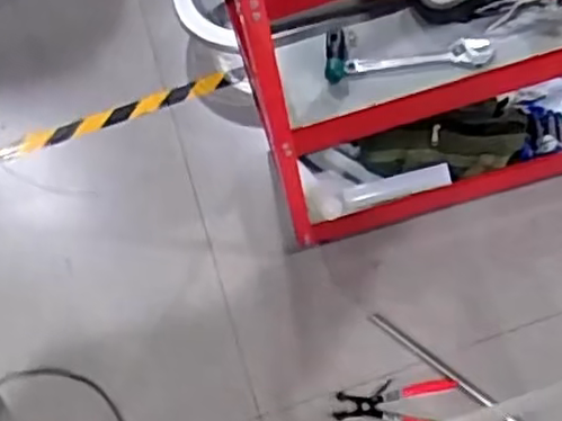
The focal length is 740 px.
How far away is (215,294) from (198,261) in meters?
0.131

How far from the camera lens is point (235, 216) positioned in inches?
61.48

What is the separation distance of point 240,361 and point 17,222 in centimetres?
54.4

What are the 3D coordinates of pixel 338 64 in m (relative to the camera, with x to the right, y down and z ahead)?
(0.088, -0.223, 1.135)

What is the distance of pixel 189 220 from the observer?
1.549 metres

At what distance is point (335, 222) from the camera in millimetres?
1311

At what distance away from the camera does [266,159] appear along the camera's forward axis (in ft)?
5.093

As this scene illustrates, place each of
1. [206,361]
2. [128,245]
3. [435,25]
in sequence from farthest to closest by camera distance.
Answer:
[128,245]
[206,361]
[435,25]

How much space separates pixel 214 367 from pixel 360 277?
1.009 feet

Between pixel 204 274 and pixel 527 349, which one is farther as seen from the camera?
pixel 204 274

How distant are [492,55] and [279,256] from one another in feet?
1.751

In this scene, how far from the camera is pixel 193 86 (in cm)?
160.9

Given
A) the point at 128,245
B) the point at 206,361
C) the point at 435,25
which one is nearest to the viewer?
the point at 435,25

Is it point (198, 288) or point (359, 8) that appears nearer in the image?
point (359, 8)

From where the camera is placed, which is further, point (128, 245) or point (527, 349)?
point (128, 245)

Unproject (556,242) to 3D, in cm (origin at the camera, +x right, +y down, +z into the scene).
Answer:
(46.9, 5.4, 126.7)

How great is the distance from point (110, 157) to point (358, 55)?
0.603 meters

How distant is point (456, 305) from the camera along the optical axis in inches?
50.52

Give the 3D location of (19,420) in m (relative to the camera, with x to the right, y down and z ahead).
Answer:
(-0.457, 0.367, 1.305)

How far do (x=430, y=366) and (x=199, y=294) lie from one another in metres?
0.417

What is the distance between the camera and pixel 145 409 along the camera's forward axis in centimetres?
126.1

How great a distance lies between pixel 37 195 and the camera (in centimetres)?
147.9

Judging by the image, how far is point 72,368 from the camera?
132.5 cm
